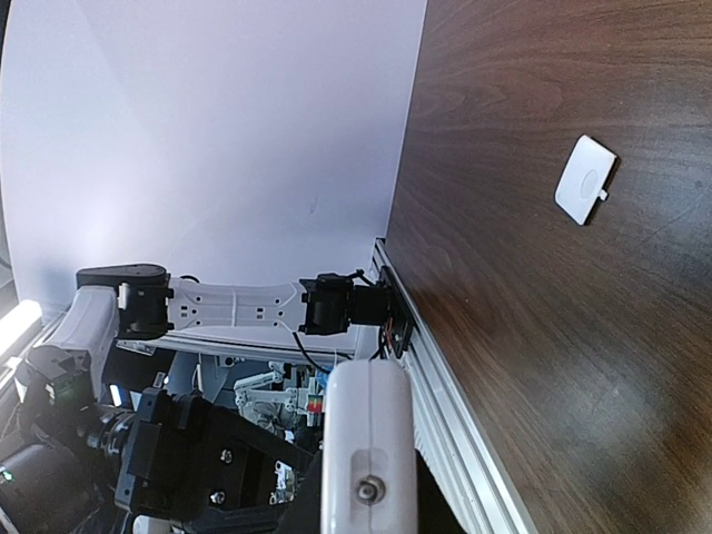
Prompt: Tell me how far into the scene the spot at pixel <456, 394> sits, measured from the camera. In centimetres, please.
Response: 34.9

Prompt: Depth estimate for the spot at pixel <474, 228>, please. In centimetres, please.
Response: 35.7

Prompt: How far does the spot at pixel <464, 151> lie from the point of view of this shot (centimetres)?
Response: 39.2

